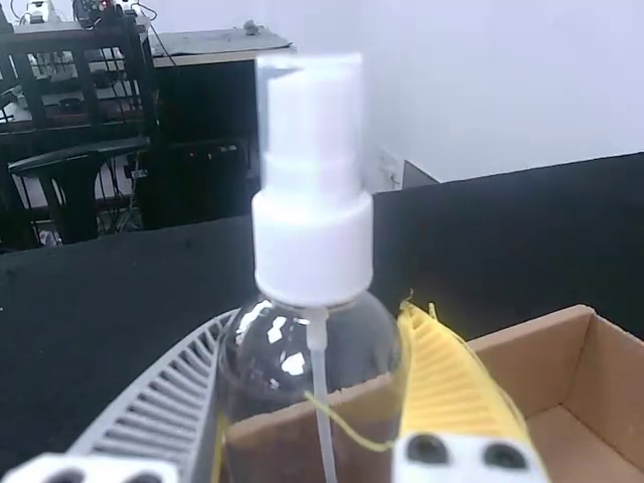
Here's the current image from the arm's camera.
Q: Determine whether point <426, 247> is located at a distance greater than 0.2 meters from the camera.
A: Yes
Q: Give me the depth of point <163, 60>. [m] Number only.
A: 1.26
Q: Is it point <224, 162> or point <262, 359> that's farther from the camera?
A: point <224, 162>
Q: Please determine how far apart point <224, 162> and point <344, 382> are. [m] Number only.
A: 1.38
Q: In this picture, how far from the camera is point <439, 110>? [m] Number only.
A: 1.20
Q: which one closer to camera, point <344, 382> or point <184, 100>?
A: point <344, 382>
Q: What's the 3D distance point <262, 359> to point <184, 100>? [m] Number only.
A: 1.39
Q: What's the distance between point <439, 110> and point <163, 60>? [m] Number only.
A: 0.76
